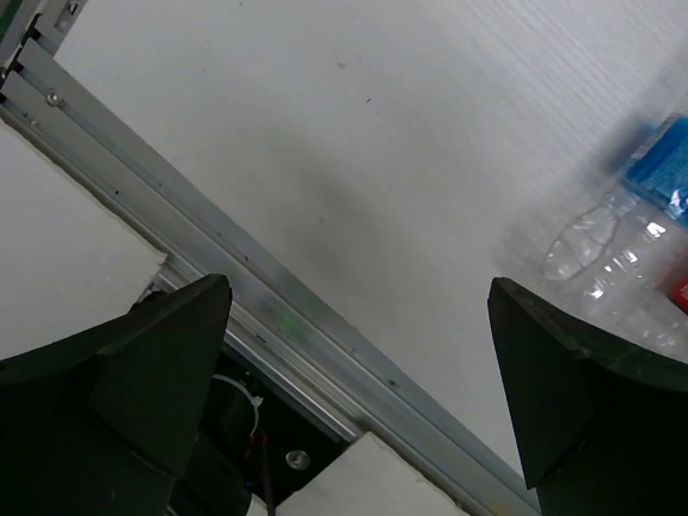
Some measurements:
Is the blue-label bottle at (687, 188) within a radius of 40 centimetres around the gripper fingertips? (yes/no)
yes
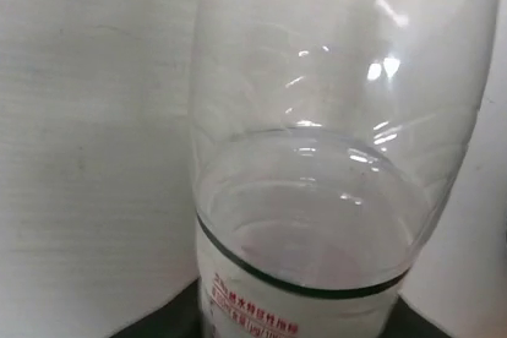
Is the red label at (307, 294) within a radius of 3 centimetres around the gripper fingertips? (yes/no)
no
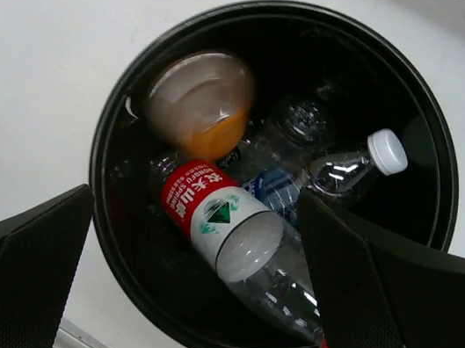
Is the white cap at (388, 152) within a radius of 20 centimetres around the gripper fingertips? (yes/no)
yes
